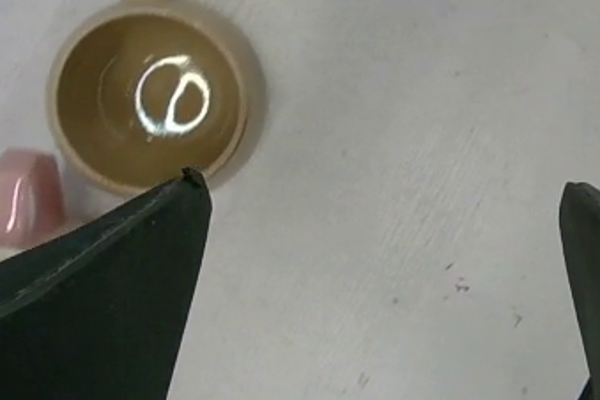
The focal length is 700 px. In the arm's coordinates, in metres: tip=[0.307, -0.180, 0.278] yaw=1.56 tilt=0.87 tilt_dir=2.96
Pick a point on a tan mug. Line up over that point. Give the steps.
Tan mug: at (156, 89)
Going straight down, the gripper lands at: (313, 128)
Gap right in the image ≈ -0.087 m
Gap up in the image ≈ 0.022 m
Image right, in the arm's axes = (cos(yaw), sin(yaw)) = (cos(1.56), sin(1.56)) = (0.011, 1.000)
Image up, in the arm's axes = (-sin(yaw), cos(yaw)) = (-1.000, 0.011)
Move = gap right · image right + gap up · image up = -0.087 · (0.011, 1.000) + 0.022 · (-1.000, 0.011) = (-0.023, -0.087) m
Target = tip + move = (0.307, -0.180) + (-0.023, -0.087) = (0.284, -0.267) m
Distance to move = √((-0.023)² + (-0.087)²) = 0.090 m
Already lined up (within 0.02 m)? 0.090 ≥ 0.02, so no
